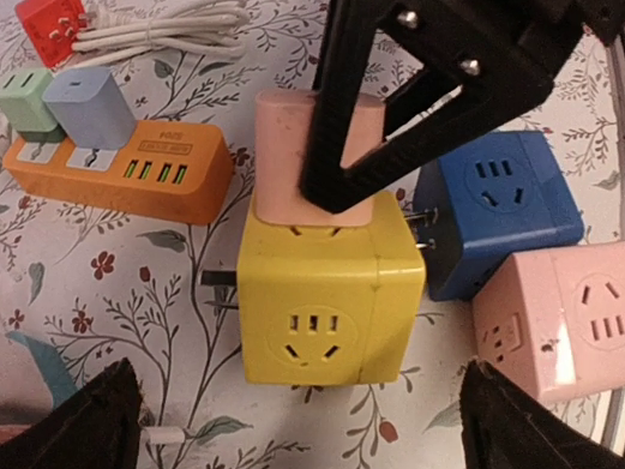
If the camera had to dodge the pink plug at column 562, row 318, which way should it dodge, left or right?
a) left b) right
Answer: a
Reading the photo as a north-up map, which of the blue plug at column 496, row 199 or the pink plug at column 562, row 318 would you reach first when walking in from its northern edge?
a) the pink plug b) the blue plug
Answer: b
